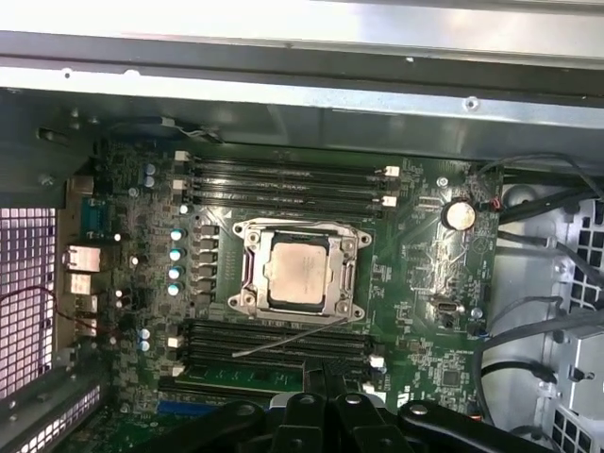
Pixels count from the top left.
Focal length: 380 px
I want to know how far the socket at (299, 276) is from the motherboard at (415, 284). Give it in metres. Reply in plain English.
Answer: The socket at (299, 276) and the motherboard at (415, 284) sit about 0.088 metres from each other.
Estimate the true distance between the surface at (563, 378) and the surface at (219, 351). Give it in metres. Reply in plain English.
Answer: Going straight from the surface at (563, 378) to the surface at (219, 351) covers 0.225 metres.
How far apart are the surface at (144, 395) and the surface at (219, 344) in real space, point to point? Give it in metres. Reply in plain English.
Answer: Measured in 3D, the distance from the surface at (144, 395) to the surface at (219, 344) is 0.076 metres.
Could you estimate how far the socket at (299, 276) is from the camera? Give it in metres. Reply in plain English.
Answer: The scene depth at the socket at (299, 276) is 0.276 metres.
Compute the depth of the motherboard at (415, 284) in camera coordinates. Give it in metres. Reply in plain English.
Answer: The scene depth at the motherboard at (415, 284) is 0.281 metres.
Quick one: depth of the surface at (80, 73)? Give it in metres. Reply in plain English.
Answer: The surface at (80, 73) is at a depth of 0.130 metres.
What distance separates the surface at (219, 351) from the camera? Give it in metres. Reply in plain English.
Answer: From the viewpoint of this photo, the surface at (219, 351) is 0.288 metres away.
